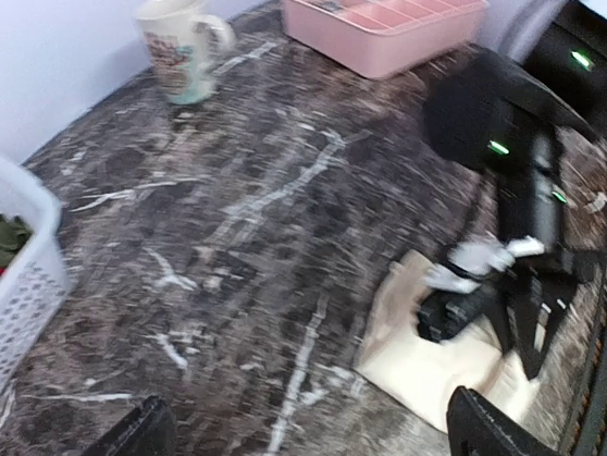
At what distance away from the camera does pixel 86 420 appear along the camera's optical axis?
0.246m

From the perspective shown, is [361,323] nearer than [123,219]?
Yes

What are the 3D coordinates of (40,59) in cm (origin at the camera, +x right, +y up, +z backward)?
(-38.1, 24.2, -40.9)

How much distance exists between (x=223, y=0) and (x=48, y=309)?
2.142 feet

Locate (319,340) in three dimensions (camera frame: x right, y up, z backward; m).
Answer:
(0.013, -0.089, -0.289)

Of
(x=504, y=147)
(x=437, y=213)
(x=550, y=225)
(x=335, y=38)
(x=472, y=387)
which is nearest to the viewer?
(x=504, y=147)

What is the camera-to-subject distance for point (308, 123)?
442 mm

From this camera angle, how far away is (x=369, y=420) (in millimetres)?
249

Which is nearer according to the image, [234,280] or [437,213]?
[234,280]

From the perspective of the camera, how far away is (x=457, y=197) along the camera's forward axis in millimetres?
368

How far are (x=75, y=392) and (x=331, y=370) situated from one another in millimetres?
220

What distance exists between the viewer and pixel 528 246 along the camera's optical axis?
21.0 centimetres

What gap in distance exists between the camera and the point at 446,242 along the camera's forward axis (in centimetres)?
33.7

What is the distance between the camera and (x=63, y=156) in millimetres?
433

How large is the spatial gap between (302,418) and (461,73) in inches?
10.08

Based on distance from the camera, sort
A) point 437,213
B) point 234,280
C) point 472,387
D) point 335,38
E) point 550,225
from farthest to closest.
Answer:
point 335,38 > point 437,213 > point 234,280 > point 472,387 > point 550,225

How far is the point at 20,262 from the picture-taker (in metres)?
0.211

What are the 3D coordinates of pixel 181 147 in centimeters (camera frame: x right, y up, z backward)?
(-14.7, 9.6, -42.6)

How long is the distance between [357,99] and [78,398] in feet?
1.516

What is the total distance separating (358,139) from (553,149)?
23.9 centimetres

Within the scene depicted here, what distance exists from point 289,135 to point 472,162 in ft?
0.894

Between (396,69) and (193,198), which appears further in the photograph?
(396,69)

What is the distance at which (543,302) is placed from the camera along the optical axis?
21.1cm
